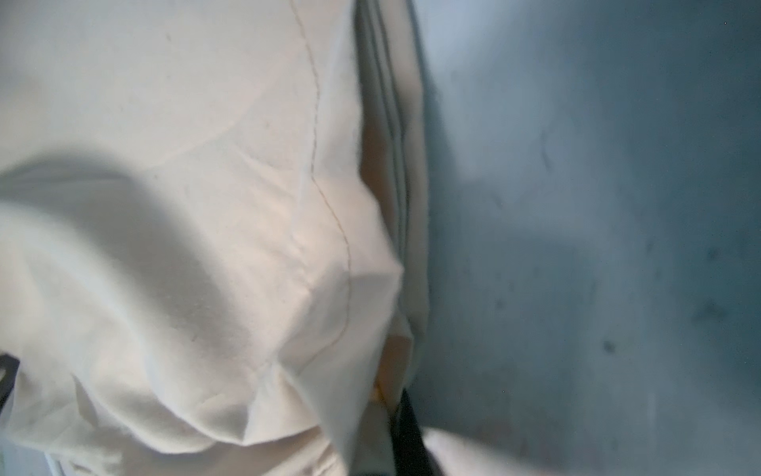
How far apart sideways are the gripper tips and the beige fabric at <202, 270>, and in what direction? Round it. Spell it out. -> Left eight centimetres.
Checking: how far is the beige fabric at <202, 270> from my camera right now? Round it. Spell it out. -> Twelve centimetres.
